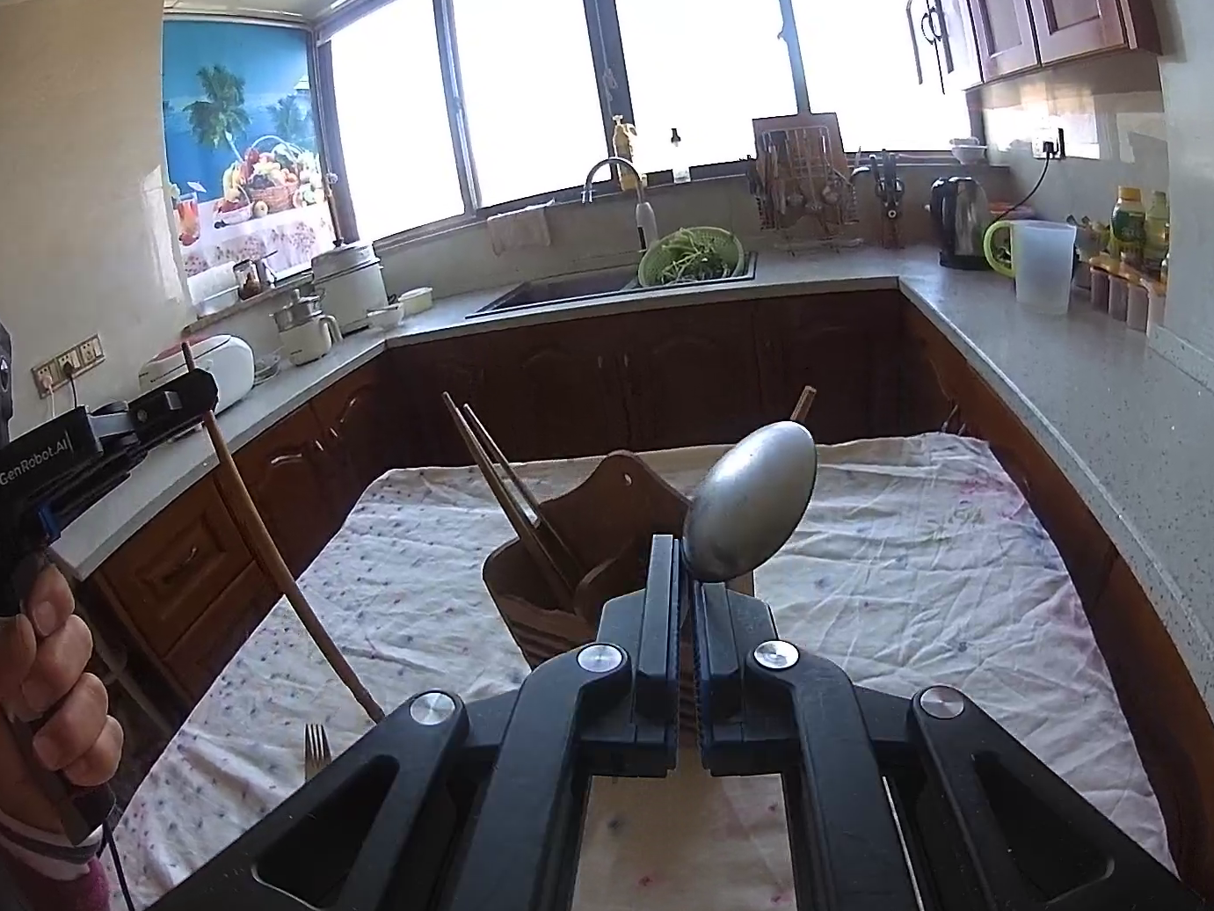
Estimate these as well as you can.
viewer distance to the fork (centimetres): 29.9
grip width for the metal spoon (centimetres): 2.0
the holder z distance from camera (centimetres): 34.5
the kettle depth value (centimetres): 112.7
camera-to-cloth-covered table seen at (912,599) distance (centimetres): 39.2
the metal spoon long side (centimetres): 3.5
